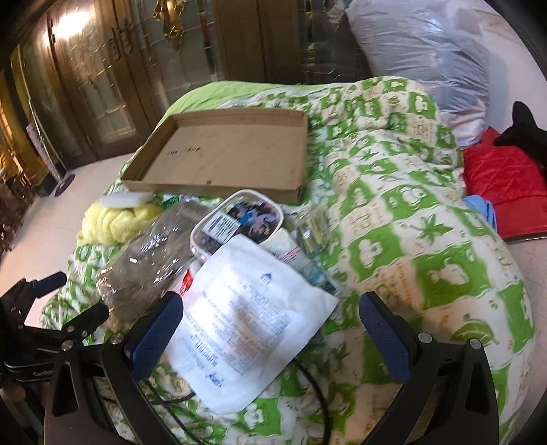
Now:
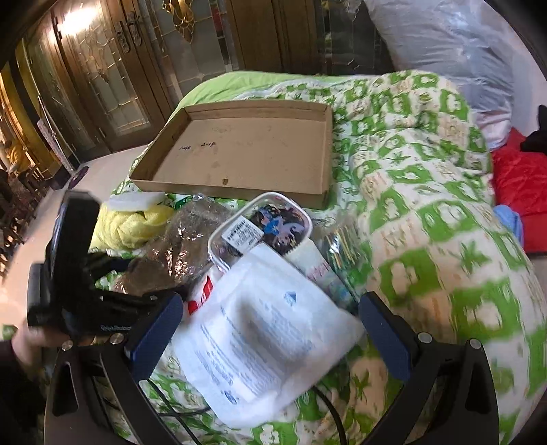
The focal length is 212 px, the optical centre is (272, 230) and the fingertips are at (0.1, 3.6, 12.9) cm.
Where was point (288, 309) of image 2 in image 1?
[265, 287]
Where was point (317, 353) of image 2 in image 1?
[295, 325]
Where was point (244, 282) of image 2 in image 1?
[224, 267]
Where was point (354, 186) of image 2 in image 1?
[328, 183]
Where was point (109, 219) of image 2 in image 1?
[102, 215]
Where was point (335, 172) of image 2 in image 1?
[310, 172]
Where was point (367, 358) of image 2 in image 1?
[343, 329]
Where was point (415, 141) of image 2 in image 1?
[384, 139]
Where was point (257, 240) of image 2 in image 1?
[235, 231]
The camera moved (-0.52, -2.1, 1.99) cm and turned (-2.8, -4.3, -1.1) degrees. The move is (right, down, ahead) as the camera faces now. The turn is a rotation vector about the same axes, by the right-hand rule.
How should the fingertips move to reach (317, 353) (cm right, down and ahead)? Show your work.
Same point in image 1: (295, 325)
Lens distortion: too large to triangulate
Estimated depth ≈ 12.4 cm
Right of the camera ≈ 3.0 cm
Down from the camera ≈ 8.3 cm
From the fingertips = (right, down, depth) − fingertips = (3.0, 8.3, 12.4) − (0.1, 3.6, 12.9) = (2.9, 4.7, -0.5) cm
Between the fingers? no
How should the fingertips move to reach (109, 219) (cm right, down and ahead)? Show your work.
Same point in image 1: (102, 215)
Lens distortion: too large to triangulate
Estimated depth ≈ 22.6 cm
Right of the camera ≈ -22.3 cm
Down from the camera ≈ -1.6 cm
From the fingertips = (right, down, depth) − fingertips = (-22.3, -1.6, 22.6) − (0.1, 3.6, 12.9) = (-22.4, -5.2, 9.7) cm
Between the fingers? no
